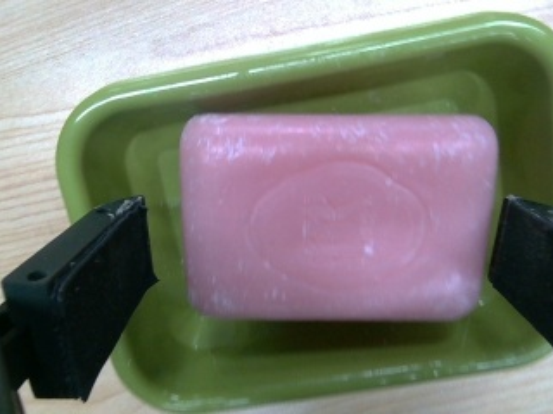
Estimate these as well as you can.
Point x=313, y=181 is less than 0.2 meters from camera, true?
yes

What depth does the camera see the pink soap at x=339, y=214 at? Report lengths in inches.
3.4 inches

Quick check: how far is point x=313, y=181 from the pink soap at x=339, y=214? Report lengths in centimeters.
1.0 centimeters

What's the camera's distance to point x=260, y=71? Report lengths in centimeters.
9.0 centimeters

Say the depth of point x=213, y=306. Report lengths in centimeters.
9.3 centimeters

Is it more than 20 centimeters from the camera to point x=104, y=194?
no

